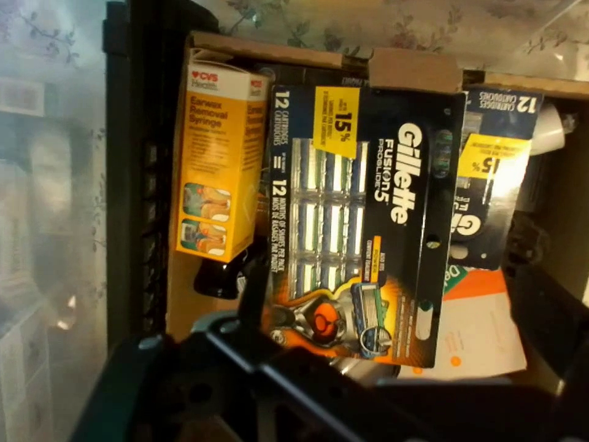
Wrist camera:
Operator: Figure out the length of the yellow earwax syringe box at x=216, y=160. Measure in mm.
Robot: 132 millimetres.
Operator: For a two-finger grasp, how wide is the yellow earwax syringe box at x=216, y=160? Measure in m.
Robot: 0.059 metres.
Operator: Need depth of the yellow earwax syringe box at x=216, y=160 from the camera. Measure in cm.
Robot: 30.2 centimetres.
